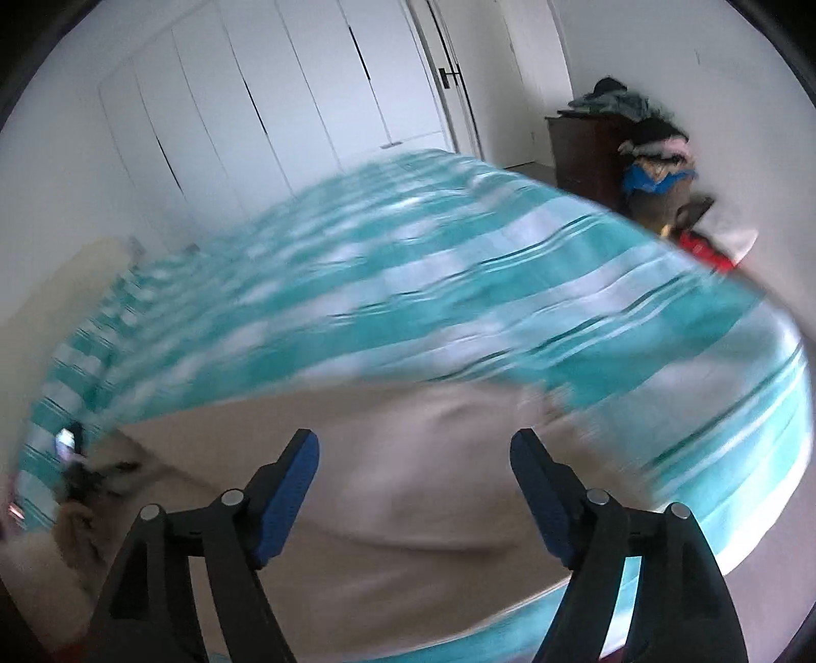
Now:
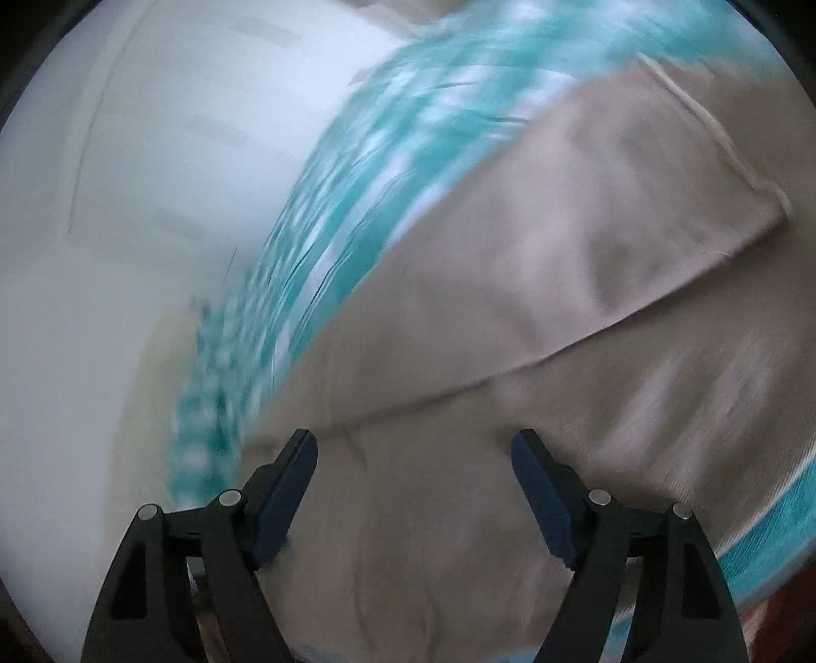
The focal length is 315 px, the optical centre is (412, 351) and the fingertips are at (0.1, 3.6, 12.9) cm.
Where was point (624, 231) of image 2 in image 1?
[422, 502]
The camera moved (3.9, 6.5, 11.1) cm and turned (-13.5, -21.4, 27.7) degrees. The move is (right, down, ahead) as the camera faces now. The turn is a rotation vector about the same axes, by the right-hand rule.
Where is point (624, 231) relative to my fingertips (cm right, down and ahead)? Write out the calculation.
In image 1: (422, 502)
Lens distortion: too large to triangulate
Depth by eye ~ 9.3 cm
Right of the camera ~ 8.1 cm
Down from the camera ~ -4.5 cm
From the fingertips = (right, down, depth) - fingertips = (8.1, -4.5, 9.3) - (0.1, 3.6, 12.9) = (8.0, -8.1, -3.6) cm
Between the fingers? no
